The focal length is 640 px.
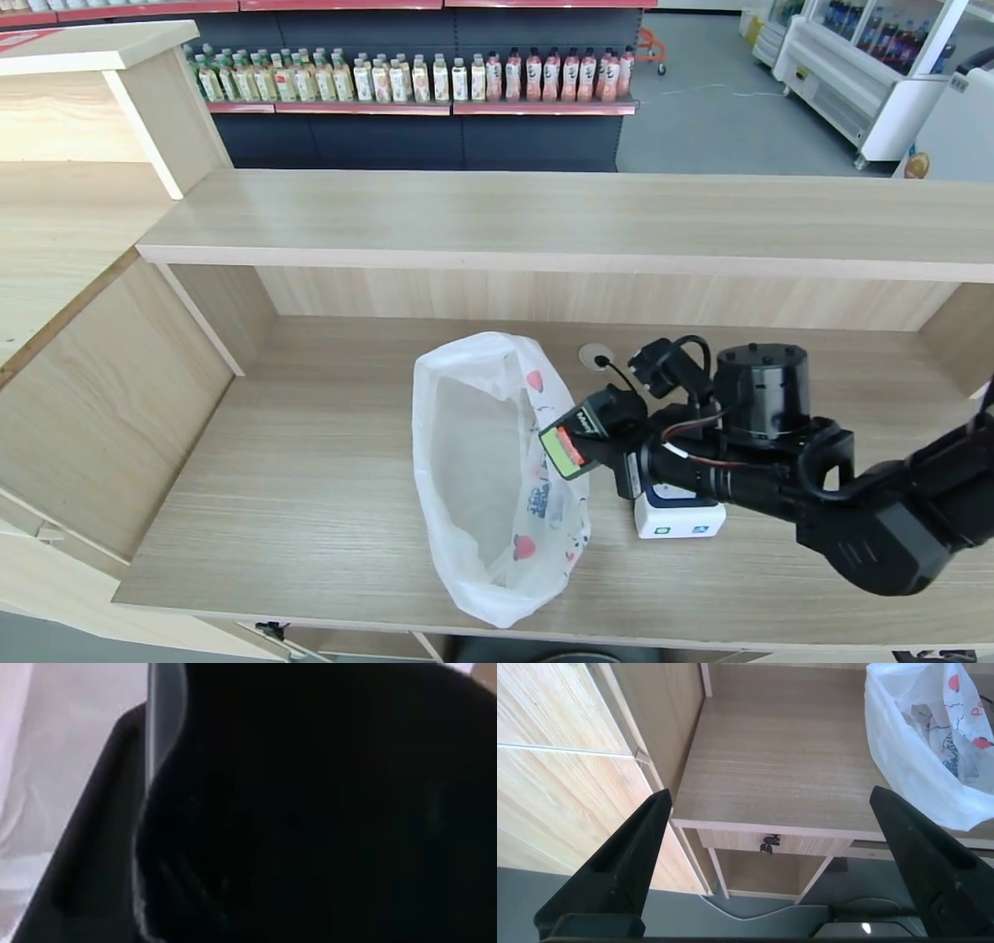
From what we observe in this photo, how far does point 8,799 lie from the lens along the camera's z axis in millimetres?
289

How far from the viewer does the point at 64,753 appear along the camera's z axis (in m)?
0.294

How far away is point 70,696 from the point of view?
11.72 inches

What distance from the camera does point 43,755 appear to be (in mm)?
294
